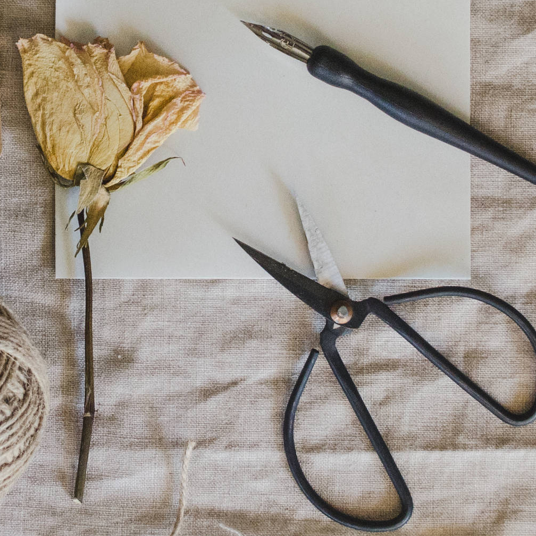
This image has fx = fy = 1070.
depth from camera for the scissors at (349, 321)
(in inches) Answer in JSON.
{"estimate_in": 14.2}
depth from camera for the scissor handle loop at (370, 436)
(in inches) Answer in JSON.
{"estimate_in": 14.5}
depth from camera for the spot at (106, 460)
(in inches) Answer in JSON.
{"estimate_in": 15.0}
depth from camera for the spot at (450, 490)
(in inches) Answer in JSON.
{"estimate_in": 14.9}
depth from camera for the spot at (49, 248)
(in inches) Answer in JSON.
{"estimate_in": 15.0}
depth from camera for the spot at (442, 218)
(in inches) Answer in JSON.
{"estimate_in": 14.9}
